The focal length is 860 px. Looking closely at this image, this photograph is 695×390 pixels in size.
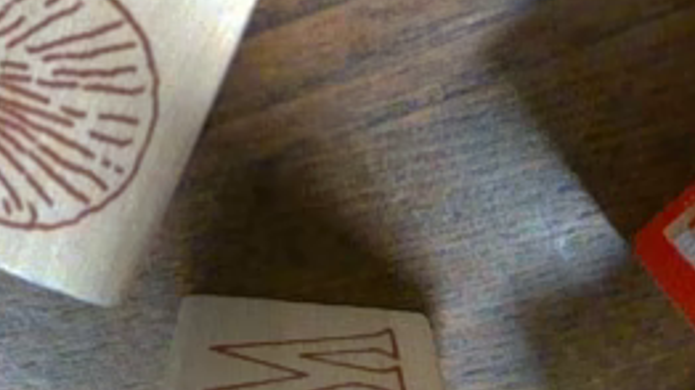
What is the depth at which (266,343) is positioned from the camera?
94 millimetres

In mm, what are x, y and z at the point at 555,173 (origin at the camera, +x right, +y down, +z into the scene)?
(23, -3, 101)

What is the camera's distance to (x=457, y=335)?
10.9cm

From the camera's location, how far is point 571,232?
0.342 ft

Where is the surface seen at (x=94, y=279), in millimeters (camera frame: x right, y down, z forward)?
(-20, 7, 68)

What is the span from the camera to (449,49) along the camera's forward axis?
9.5 centimetres

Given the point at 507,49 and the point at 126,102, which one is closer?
the point at 126,102

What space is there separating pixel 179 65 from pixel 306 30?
0.033m

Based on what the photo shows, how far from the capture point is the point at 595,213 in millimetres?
104

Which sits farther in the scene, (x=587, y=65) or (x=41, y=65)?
(x=587, y=65)

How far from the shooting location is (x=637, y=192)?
103mm

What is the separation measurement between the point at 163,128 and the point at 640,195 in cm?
6.2

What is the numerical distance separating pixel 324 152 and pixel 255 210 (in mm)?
11

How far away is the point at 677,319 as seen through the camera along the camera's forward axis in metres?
0.110

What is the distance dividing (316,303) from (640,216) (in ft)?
0.128

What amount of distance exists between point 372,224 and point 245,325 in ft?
0.062

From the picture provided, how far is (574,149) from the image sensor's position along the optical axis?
0.329 ft

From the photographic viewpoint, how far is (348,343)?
0.097 m

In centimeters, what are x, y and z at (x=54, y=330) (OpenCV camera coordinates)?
(-3.7, 1.7, 10.6)

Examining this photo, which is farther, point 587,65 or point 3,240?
point 587,65
